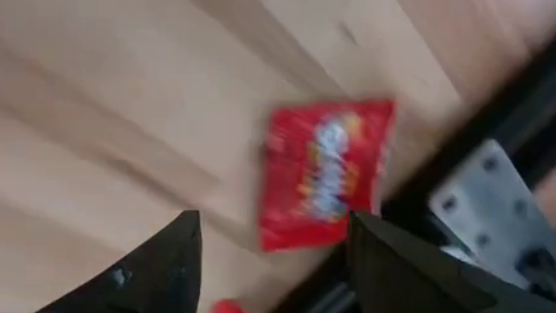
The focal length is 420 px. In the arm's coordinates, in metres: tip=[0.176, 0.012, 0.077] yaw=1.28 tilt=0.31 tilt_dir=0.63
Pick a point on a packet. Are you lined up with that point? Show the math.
Packet: pixel (324, 188)
Going straight down, the gripper lands at: (218, 102)
Error right in the image: about 0.054 m
Error up in the image: about -0.051 m
Image right, in the arm's axes = (cos(yaw), sin(yaw)) = (cos(1.28), sin(1.28)) = (0.287, 0.958)
Image up, in the arm's axes = (-sin(yaw), cos(yaw)) = (-0.958, 0.287)
Move = error right * image right + error up * image up = 0.054 * (0.287, 0.958) + (-0.051) * (-0.958, 0.287) = (0.064, 0.037) m
Target = tip + move = (0.176, 0.012) + (0.064, 0.037) = (0.240, 0.049) m
Length of the move = sqrt(0.064^2 + 0.037^2) = 0.074 m
Lined up (within 0.02 m)? 0.074 >= 0.02, so no
